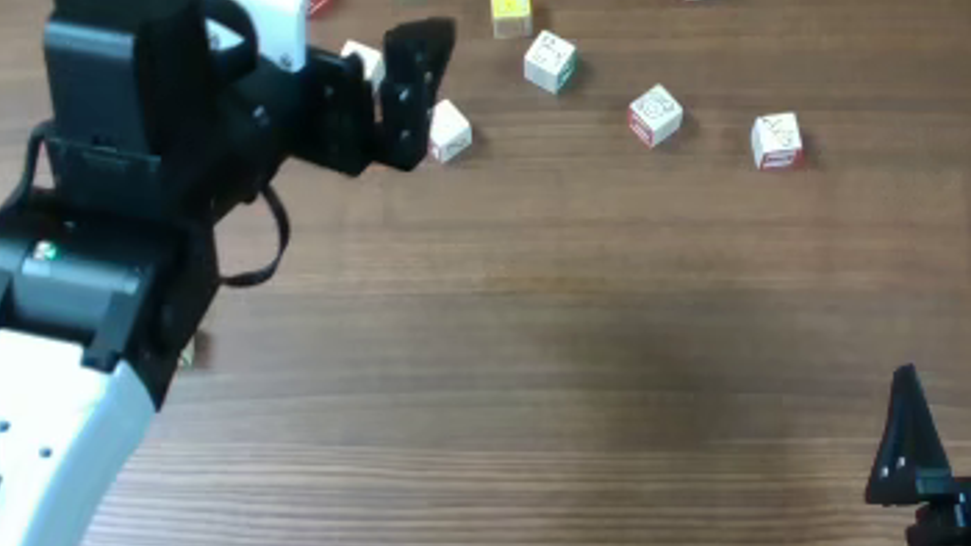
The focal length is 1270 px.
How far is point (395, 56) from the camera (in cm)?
59.4
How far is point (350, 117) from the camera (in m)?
0.59
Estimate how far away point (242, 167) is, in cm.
56.1
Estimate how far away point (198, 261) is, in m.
0.51
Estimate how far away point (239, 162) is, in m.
0.56
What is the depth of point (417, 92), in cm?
59.7
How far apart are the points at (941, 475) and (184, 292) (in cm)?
40.8
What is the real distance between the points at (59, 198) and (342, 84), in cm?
13.9
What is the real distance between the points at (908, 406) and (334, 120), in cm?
35.4
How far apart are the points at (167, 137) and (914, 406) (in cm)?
42.7
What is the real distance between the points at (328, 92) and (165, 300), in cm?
15.3
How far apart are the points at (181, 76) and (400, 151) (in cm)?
14.6
